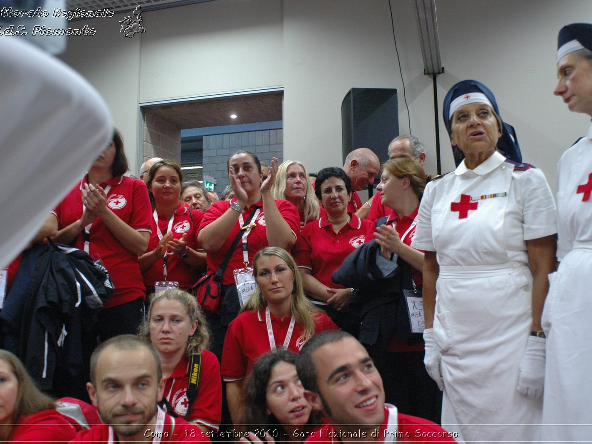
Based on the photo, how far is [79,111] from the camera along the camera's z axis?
1.40 ft

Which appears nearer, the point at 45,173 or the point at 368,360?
the point at 45,173

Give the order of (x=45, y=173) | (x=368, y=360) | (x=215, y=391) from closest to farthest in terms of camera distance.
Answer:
(x=45, y=173), (x=368, y=360), (x=215, y=391)

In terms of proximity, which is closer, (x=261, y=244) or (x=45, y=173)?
(x=45, y=173)

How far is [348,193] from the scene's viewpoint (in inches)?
136

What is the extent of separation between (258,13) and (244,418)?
5277mm

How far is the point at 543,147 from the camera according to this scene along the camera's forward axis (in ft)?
17.6

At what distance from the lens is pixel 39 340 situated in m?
2.47

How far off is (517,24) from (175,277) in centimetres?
442

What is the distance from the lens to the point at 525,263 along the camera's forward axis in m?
1.88

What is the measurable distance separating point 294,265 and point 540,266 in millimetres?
1330

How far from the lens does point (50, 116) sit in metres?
0.42

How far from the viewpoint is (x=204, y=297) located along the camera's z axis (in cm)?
299

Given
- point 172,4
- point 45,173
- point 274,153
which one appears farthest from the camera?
point 274,153

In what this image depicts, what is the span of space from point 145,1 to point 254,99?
1784mm

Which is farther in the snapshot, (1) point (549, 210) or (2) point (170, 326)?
(2) point (170, 326)

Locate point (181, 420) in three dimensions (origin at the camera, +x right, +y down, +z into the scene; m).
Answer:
(-0.42, 0.72, 1.98)

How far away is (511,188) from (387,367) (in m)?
1.05

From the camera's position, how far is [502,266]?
6.14 feet

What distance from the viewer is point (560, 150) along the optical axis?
17.4 ft

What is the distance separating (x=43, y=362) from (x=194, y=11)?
17.4 ft

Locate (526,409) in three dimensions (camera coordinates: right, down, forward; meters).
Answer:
(0.75, 0.61, 1.76)

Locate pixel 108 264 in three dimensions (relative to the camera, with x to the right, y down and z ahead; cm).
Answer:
(-98, 22, 286)
